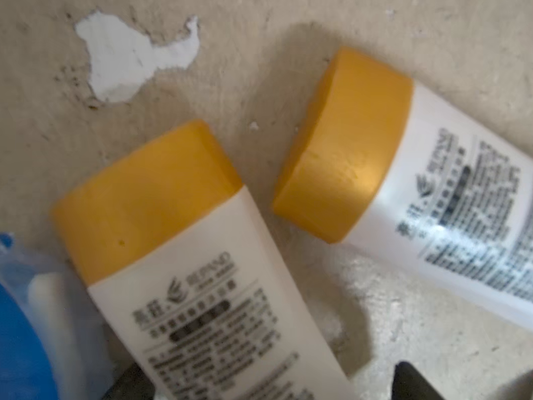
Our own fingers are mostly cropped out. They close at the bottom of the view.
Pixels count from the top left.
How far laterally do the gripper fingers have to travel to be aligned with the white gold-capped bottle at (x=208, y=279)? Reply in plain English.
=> The TCP must translate sideways to align with the white gold-capped bottle at (x=208, y=279), by 14 mm to the left.
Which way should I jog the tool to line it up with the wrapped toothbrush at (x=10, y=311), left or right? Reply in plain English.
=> With respect to the fingers, the wrapped toothbrush at (x=10, y=311) is located on the left.
